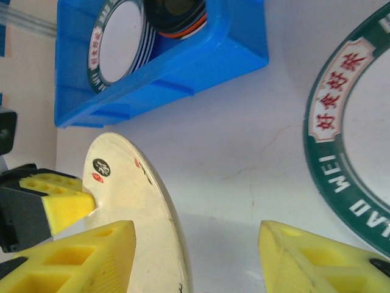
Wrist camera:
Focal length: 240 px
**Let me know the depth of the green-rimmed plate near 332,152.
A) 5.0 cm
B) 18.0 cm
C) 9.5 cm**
B) 18.0 cm

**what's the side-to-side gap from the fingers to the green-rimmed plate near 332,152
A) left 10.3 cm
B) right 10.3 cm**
B) right 10.3 cm

